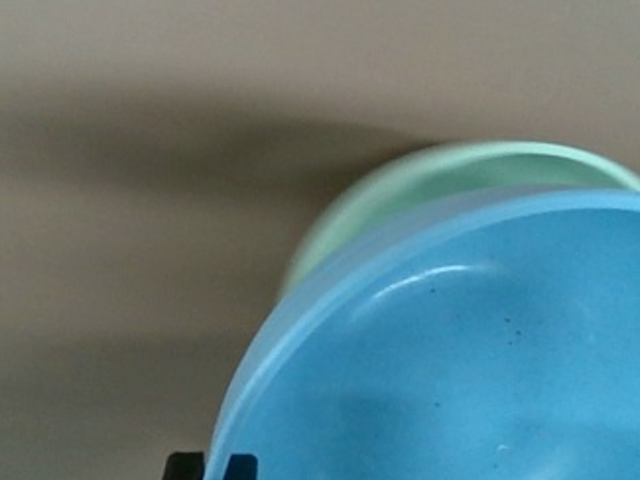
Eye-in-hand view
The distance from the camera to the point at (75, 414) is 271 millimeters.
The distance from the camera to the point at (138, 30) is 228 millimeters.
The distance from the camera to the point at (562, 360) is 188 millimeters.
